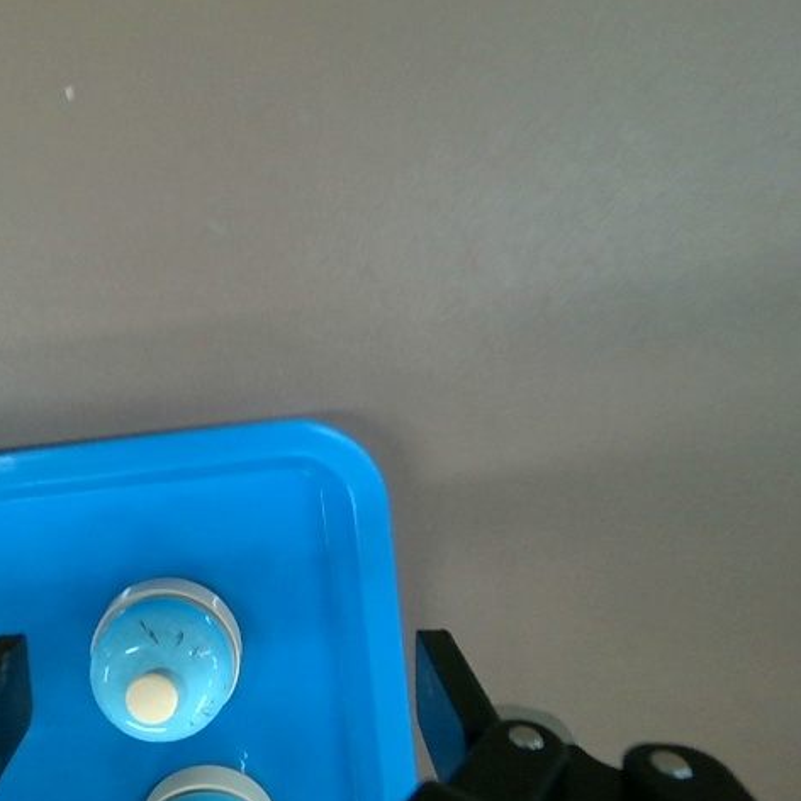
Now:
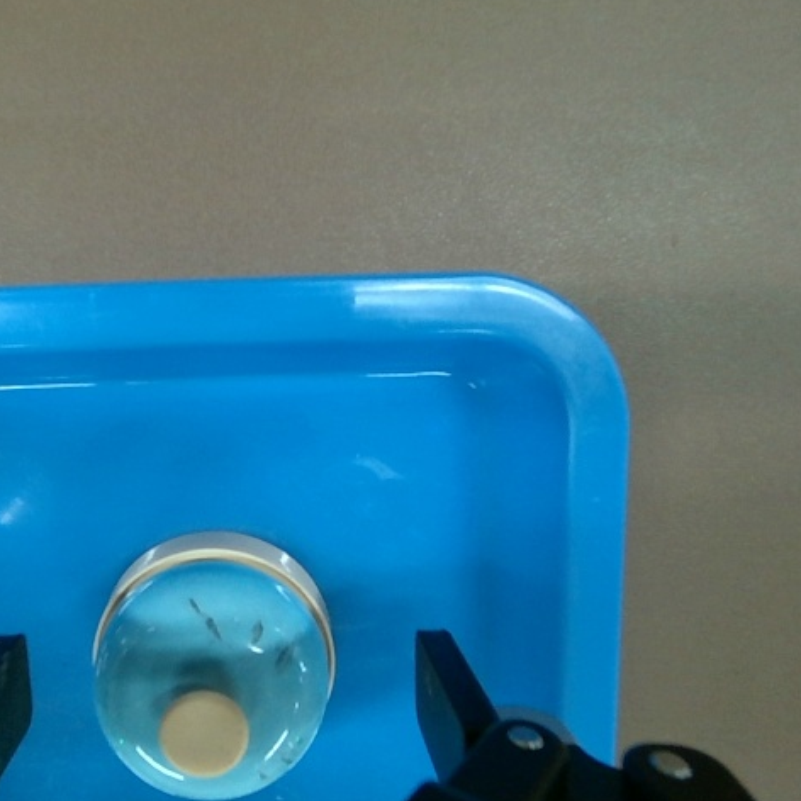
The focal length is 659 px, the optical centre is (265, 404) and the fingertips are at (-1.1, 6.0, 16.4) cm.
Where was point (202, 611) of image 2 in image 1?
[147, 628]
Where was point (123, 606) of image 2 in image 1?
[106, 627]
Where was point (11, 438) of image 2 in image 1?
[33, 529]
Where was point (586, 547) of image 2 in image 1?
[371, 570]
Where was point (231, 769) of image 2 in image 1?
[171, 720]
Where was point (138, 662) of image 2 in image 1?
[114, 661]
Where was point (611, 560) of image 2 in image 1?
[387, 577]
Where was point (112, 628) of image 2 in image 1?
[100, 641]
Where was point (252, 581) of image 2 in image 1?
[177, 607]
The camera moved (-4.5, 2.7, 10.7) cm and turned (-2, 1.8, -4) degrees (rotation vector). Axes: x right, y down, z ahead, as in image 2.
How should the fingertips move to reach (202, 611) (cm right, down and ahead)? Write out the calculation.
Same point in image 1: (147, 628)
Lens distortion: small
With the camera's turn undone = (147, 628) rotated by (2, -1.8, 4) degrees = (112, 595)
Parallax in x = 112 - 202 = -90 px
Pixels from centre = 112 - 265 = -153 px
Depth = (focal length * move right - pixels from centre * move ahead) / parallax = (659 * (-4.5) - (-153) * 10.7) / (-90) = (-2965.5 - (-1637.1)) / (-90) = -1328.4 / (-90) = 14.8 cm
Right of the camera = (x - centre x) * depth / focal length = (202 - 265) * 14.8 / 659 = -1.4 cm
Down from the camera = (y - centre y) * depth / focal length = (611 - 404) * 14.8 / 659 = 4.6 cm
From the fingertips = (right, down, depth) - fingertips = (-1.4, 4.6, 14.8) - (-1.1, 6.0, 16.4) = (-0.3, -1.4, -1.6) cm
If I closed now, would that point be between the fingertips? maybe
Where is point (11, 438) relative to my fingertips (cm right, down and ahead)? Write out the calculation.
Same point in image 1: (33, 529)
Lens distortion: small
With the camera's turn undone = (33, 529) rotated by (2, -1.8, 4) degrees = (3, 489)
Parallax in y = 489 - 438 = 51 px
Pixels from centre = 489 - 404 = 85 px
Depth = (focal length * move down - pixels from centre * move ahead) / parallax = (659 * 2.7 - 85 * 10.7) / 51 = (1779.3 - 909.5) / 51 = 869.8 / 51 = 17.1 cm
Right of the camera = (x - centre x) * depth / focal length = (11 - 265) * 17.1 / 659 = -6.6 cm
Down from the camera = (y - centre y) * depth / focal length = (438 - 404) * 17.1 / 659 = 0.9 cm
From the fingertips = (right, down, depth) - fingertips = (-6.6, 0.9, 17.1) - (-1.1, 6.0, 16.4) = (-5.5, -5.1, 0.7) cm
If I closed now, would that point be between the fingertips? no
